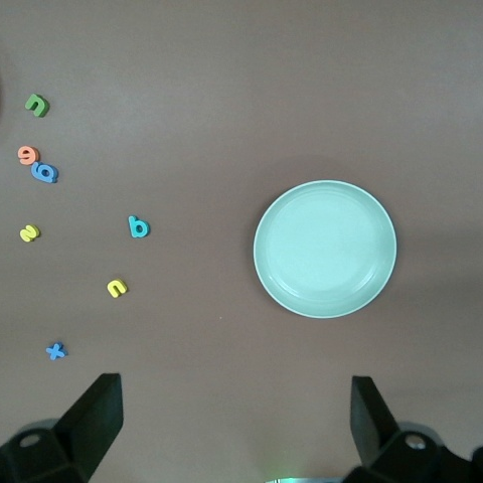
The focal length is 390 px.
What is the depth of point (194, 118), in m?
0.535
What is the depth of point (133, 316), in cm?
60.4
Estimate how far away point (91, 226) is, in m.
0.575
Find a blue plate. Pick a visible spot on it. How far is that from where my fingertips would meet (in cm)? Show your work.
Where the fingertips would meet: pixel (240, 384), depth: about 16.4 cm
Blue plate: pixel (325, 238), depth: about 55.9 cm
Ahead = object depth - fingertip depth = 55.9 - 16.4 = 39.5 cm
Right of the fingertips: about 9.6 cm
Down from the fingertips: about -6.6 cm
Total distance = sqrt(ahead^2 + right^2 + down^2) = sqrt(39.5^2 + 9.6^2 + (-6.6)^2) = 41.2 cm
